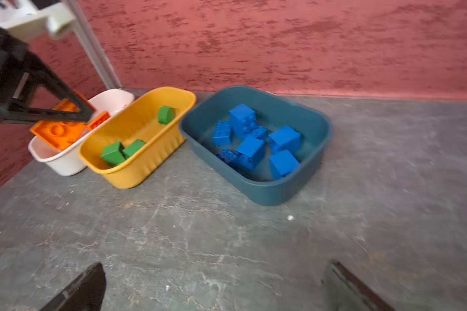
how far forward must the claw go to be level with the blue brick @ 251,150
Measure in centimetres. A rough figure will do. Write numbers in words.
Twenty-six centimetres
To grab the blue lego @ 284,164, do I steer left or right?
Right
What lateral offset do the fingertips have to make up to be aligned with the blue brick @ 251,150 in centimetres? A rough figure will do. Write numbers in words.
Right seven centimetres
